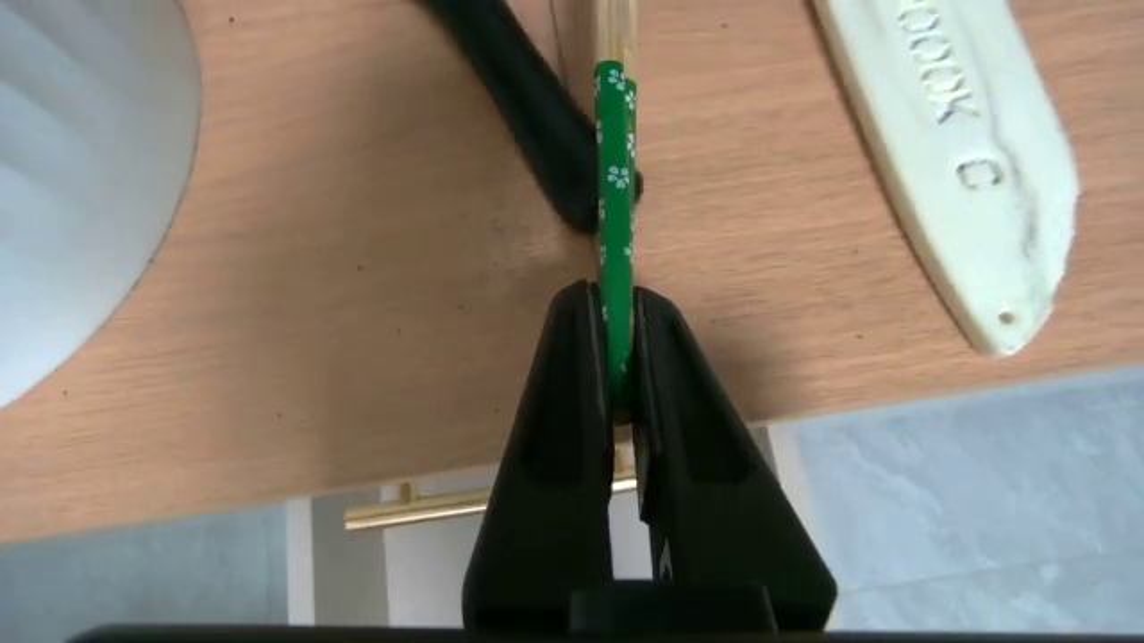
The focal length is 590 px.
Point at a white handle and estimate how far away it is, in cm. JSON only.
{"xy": [946, 161], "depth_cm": 14.4}
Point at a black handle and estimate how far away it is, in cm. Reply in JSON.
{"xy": [519, 124], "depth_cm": 15.5}
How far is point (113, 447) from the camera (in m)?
0.153
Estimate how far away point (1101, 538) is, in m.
0.819
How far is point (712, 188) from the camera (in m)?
0.154
